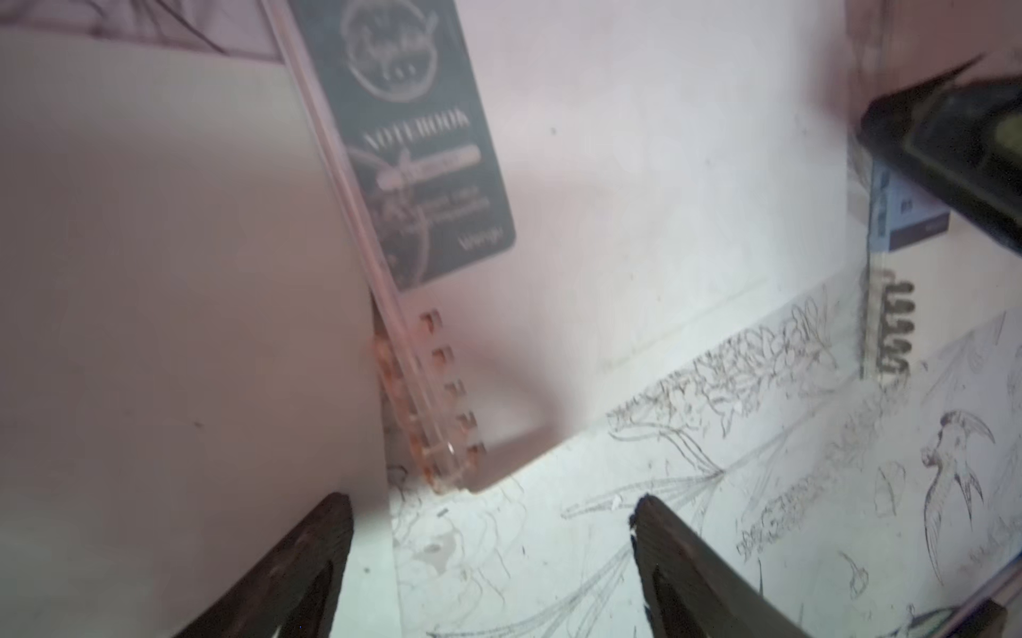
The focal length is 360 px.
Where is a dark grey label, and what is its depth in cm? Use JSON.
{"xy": [388, 54], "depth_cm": 7.9}
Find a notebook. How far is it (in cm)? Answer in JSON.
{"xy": [587, 162], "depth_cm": 9.8}
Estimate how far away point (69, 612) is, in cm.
7.8
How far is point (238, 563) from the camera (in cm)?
8.9
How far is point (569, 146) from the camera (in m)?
0.10
